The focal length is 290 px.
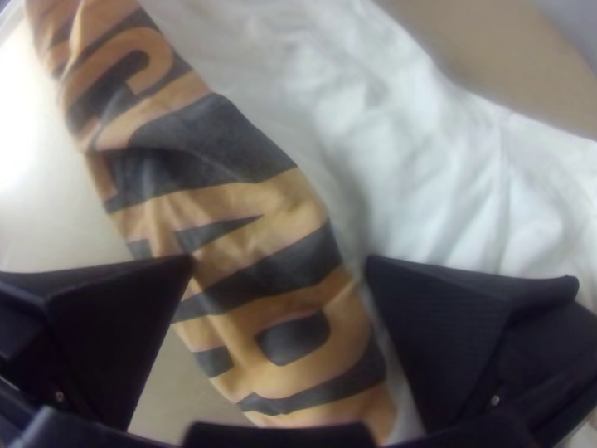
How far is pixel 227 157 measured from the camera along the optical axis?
3.79 inches

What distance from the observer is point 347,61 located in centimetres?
13.3

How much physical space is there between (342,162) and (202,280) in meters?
0.080

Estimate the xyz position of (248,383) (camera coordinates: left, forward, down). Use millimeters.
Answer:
(18, 96, 62)

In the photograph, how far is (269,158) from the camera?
0.322 ft

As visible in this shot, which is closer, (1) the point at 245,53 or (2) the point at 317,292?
(2) the point at 317,292

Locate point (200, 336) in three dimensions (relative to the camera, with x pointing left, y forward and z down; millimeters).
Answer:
(38, 102, 45)

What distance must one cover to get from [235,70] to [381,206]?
107mm

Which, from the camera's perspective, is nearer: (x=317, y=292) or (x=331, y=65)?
(x=317, y=292)

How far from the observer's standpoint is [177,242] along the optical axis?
0.099 metres

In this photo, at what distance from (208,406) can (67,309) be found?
116 mm

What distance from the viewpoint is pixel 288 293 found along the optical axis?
0.097 metres

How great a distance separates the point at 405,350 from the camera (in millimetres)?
81

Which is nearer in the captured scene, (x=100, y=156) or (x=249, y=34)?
(x=100, y=156)

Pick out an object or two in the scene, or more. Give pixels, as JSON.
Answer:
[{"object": "printed band", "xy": [246, 200]}]

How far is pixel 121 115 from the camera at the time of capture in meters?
0.102

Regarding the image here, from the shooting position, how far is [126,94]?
0.103 m
